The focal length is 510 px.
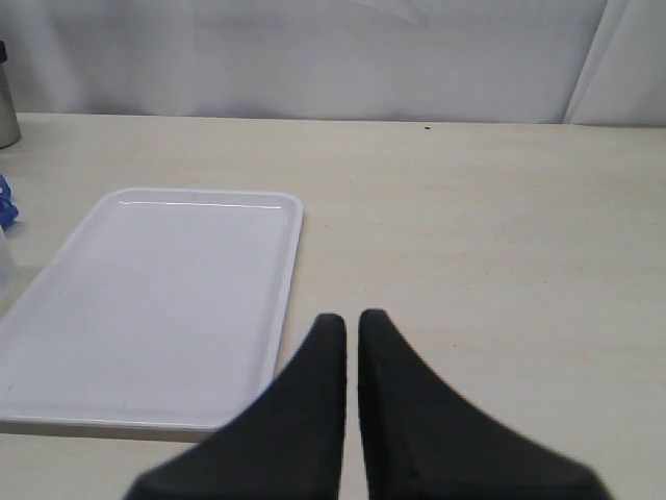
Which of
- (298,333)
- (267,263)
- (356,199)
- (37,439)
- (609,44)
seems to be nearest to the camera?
(37,439)

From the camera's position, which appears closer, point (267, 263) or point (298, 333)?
point (298, 333)

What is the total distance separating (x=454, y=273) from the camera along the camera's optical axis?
410 millimetres

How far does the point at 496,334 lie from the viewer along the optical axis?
35.5cm

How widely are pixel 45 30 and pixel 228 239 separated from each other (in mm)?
416

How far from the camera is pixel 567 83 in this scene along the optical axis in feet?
2.089

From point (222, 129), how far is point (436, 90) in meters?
0.274

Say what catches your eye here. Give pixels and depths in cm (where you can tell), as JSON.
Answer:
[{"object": "lid", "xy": [5, 203]}, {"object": "tray", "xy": [157, 293], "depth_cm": 38.9}]

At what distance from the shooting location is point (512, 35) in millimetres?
608

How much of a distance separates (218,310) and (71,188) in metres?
0.249

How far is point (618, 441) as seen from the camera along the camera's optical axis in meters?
0.291

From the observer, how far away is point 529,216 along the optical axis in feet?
1.579

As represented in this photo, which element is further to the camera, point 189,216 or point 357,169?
point 357,169

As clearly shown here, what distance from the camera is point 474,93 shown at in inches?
25.63

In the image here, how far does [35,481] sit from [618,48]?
681 millimetres

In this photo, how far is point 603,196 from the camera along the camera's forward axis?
0.515 meters

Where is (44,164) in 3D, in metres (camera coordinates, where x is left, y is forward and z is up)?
(0.309, 0.557, 0.070)

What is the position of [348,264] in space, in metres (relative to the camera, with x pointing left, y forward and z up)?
(-0.013, 0.418, -0.029)
